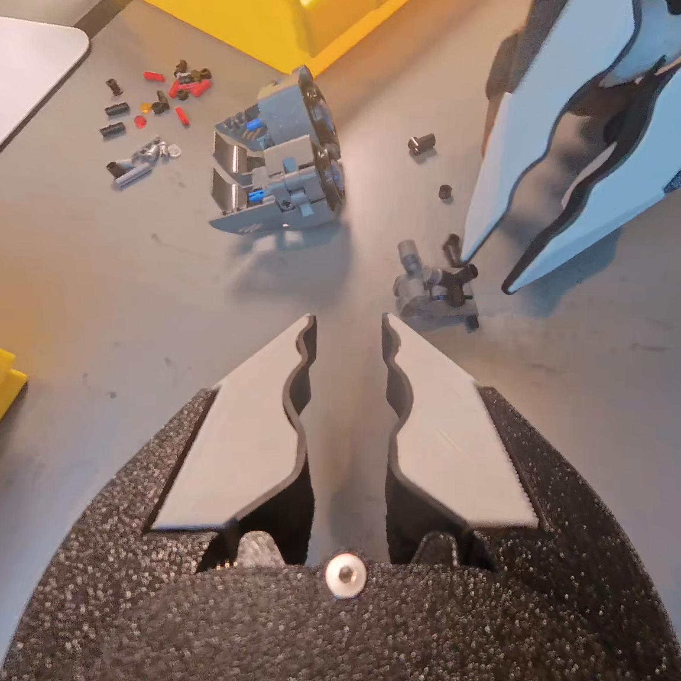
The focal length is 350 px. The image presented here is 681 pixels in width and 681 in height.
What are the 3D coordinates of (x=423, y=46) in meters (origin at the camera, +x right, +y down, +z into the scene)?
(0.063, -0.217, 0.267)

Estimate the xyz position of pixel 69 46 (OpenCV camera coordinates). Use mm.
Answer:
(-220, -239, 309)

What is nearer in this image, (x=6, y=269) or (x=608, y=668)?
(x=608, y=668)

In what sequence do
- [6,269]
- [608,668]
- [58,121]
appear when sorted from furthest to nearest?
[58,121] → [6,269] → [608,668]

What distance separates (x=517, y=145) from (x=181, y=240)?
0.186 m

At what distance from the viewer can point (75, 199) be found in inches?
9.57

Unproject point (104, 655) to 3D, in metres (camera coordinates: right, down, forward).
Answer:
(-0.030, 0.040, 0.044)

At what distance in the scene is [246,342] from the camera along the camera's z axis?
188 mm

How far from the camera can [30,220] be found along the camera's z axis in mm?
240

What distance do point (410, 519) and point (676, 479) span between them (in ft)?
0.475

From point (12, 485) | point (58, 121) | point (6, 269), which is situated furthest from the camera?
point (58, 121)

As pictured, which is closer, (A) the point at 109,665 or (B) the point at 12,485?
(A) the point at 109,665

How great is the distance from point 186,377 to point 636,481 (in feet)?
0.699

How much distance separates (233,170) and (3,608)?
0.236m

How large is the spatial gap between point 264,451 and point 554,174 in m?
0.231

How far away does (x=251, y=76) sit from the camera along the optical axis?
275 millimetres

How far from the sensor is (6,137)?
27.5 cm

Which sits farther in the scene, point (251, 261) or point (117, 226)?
point (117, 226)

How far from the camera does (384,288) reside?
19.1 cm

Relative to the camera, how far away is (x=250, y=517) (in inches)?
2.50

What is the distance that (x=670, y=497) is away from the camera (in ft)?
0.445

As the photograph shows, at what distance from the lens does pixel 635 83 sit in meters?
0.154

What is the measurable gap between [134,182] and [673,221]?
12.85 inches
